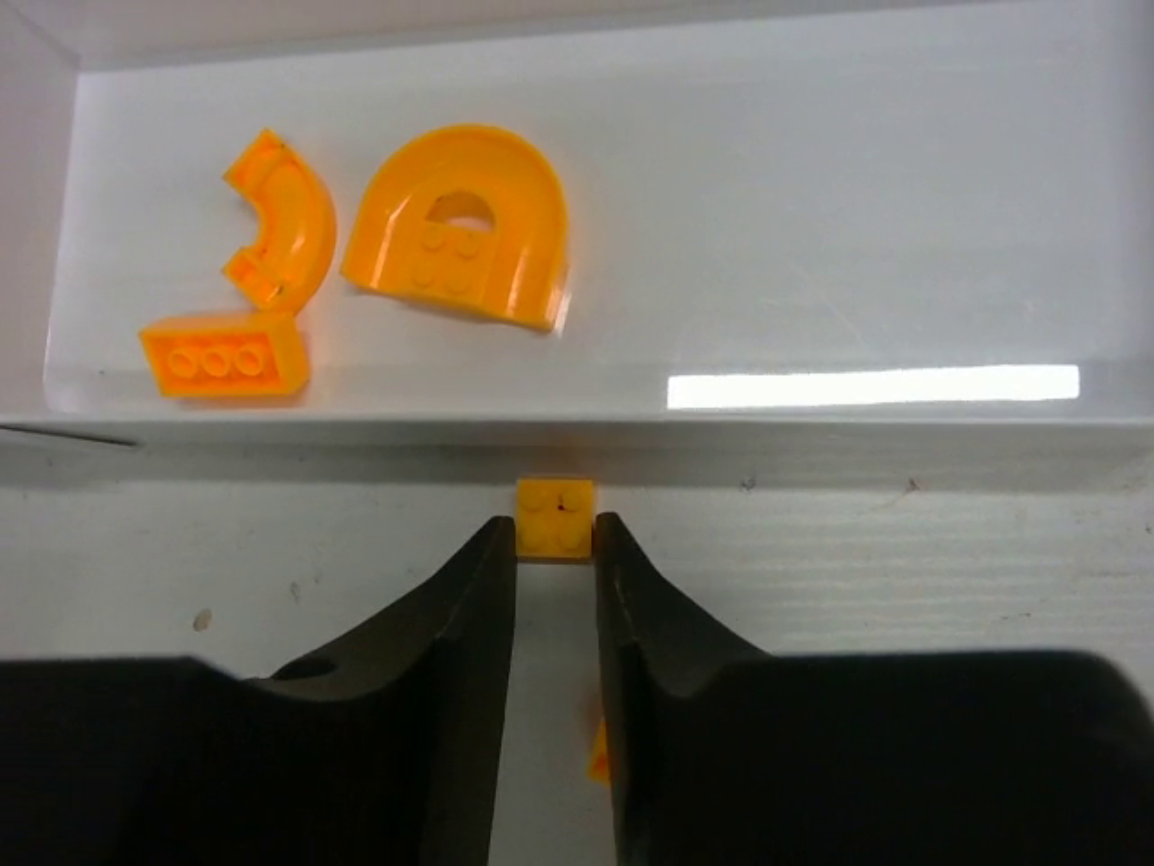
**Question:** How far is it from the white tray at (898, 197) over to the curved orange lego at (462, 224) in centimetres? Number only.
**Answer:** 9.4

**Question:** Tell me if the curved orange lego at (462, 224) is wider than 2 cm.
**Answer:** yes

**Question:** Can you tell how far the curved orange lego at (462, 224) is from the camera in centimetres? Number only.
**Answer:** 16.0

